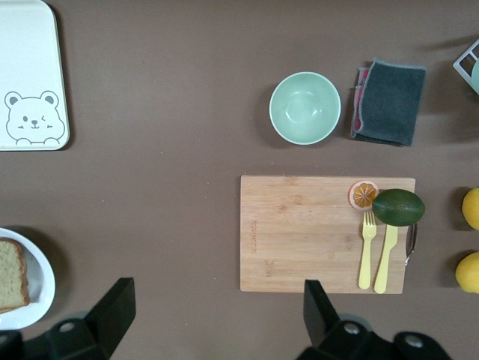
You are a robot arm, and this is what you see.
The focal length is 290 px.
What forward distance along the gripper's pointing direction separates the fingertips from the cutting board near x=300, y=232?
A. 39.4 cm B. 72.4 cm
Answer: A
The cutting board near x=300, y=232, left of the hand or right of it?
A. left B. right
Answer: B
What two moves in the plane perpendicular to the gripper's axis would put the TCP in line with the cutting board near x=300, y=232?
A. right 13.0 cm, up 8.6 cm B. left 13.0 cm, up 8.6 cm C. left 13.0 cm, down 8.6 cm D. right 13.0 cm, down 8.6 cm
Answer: D
